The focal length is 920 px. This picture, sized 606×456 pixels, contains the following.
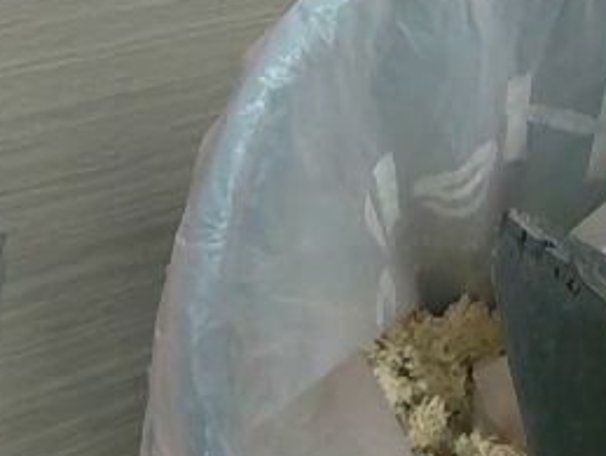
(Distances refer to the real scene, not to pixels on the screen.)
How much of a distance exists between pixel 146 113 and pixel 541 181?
22.9 cm

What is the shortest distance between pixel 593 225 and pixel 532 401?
0.610 feet

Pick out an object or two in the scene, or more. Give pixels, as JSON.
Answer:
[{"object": "clear bag", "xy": [288, 258]}]

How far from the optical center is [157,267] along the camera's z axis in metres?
0.451

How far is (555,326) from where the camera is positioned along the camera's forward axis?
0.402ft

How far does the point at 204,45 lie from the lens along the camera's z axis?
1.642ft

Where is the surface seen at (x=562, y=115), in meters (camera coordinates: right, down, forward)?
(0.083, -0.036, 0.294)

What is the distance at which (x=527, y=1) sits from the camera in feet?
0.779

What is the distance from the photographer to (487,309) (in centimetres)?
41.4

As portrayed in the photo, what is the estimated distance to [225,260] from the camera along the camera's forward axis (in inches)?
6.53

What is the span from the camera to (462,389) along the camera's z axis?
397 mm

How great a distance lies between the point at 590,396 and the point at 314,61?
0.096 m

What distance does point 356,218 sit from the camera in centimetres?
26.9

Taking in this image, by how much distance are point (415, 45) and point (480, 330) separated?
0.690ft

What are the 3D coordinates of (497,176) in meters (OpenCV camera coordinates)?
(0.067, -0.018, 0.321)

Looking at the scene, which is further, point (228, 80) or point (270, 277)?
point (228, 80)

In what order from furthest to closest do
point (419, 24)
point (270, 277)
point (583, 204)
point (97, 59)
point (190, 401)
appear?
point (97, 59)
point (583, 204)
point (419, 24)
point (270, 277)
point (190, 401)

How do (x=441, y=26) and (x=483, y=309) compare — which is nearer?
(x=441, y=26)
